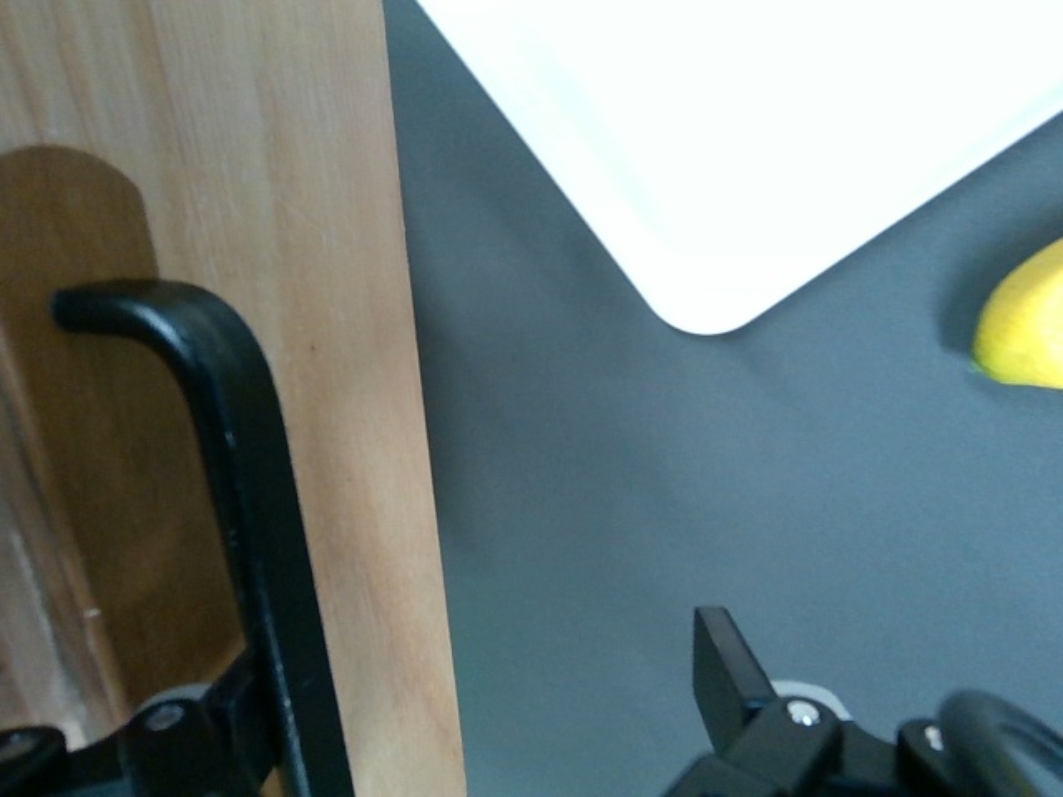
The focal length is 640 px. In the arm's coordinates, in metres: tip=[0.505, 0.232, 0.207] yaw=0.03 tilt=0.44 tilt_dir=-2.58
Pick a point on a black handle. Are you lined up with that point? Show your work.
Black handle: at (251, 482)
Spot straight below the gripper: (675, 363)
Gap right in the image ≈ -0.020 m
Gap up in the image ≈ 0.056 m, after correcting for the viewing angle (in raw pixels, the point is below the landing spot)
Image right, in the arm's axes = (cos(yaw), sin(yaw)) = (cos(0.03), sin(0.03)) = (1.000, 0.030)
Image up, in the arm's axes = (-sin(yaw), cos(yaw)) = (-0.030, 1.000)
Move = gap right × image right + gap up × image up = -0.020 × (1.000, 0.030) + 0.056 × (-0.030, 1.000) = (-0.022, 0.055) m
New position = tip + move = (0.505, 0.232) + (-0.022, 0.055) = (0.483, 0.287) m
Distance to move = √((-0.022)² + 0.055²) = 0.059 m
Lined up (within 0.02 m)? 0.059 ≥ 0.02, so no
